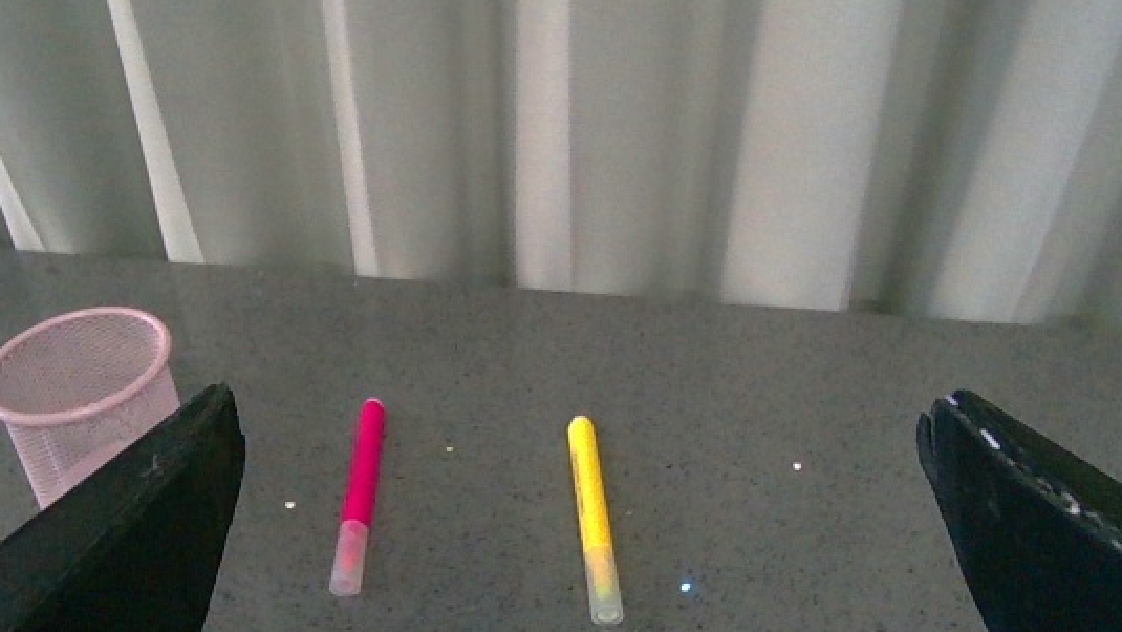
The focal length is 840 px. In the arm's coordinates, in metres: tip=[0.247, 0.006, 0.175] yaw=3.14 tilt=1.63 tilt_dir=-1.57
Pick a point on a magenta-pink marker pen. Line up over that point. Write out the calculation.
Magenta-pink marker pen: at (361, 519)
Spot straight below the gripper: below the picture
Offset right in the picture ~ -0.091 m
Offset up in the picture ~ 0.249 m
Picture right, in the arm's axes = (cos(yaw), sin(yaw)) = (cos(3.14), sin(3.14)) = (-1.000, 0.002)
Picture up, in the arm's axes = (-sin(yaw), cos(yaw)) = (-0.002, -1.000)
Move = offset right * picture right + offset up * picture up = -0.091 * (-1.000, 0.002) + 0.249 * (-0.002, -1.000) = (0.091, -0.249) m
Target = tip + move = (0.247, 0.006) + (0.091, -0.249) = (0.338, -0.243) m
Distance to move = sqrt(0.091**2 + (-0.249)**2) = 0.265 m
Lined up before the move (within 0.02 m)? 0.265 >= 0.02, so no
